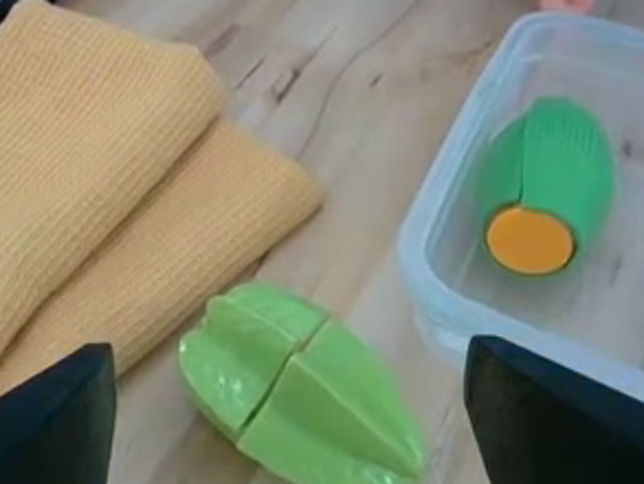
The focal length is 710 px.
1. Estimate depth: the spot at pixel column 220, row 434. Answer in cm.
about 22.5 centimetres
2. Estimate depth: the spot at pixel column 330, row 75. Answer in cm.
about 35.8 centimetres
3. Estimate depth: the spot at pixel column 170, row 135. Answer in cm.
about 27.4 centimetres
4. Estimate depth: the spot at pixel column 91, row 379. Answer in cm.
about 8.8 centimetres
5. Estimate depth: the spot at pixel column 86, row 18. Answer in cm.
about 29.7 centimetres
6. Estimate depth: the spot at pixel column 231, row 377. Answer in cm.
about 20.2 centimetres
